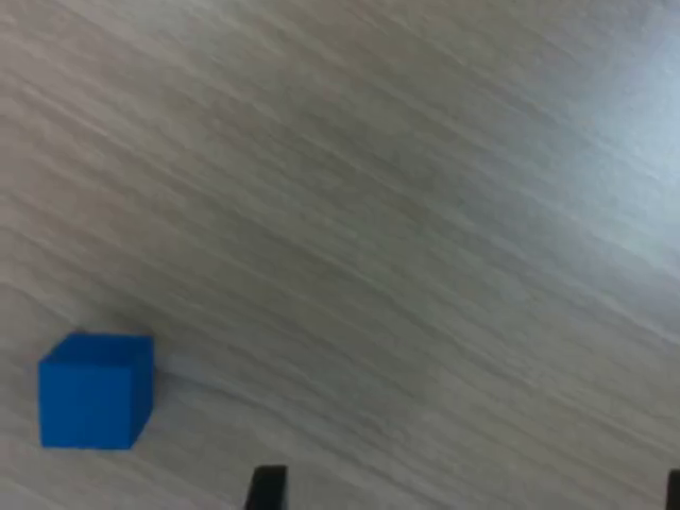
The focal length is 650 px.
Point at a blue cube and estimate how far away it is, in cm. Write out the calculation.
Location: (96, 385)
Edges: (38, 391), (153, 391)
Size in the image = 153 - 38 = 115 px
Physical size ~ 3.4 cm
Distance = focal length * physical size / size in the image = 650 * 3.4 / 115 = 19.2 cm
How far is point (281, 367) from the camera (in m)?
0.209
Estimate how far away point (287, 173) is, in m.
0.197
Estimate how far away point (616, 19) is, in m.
0.193
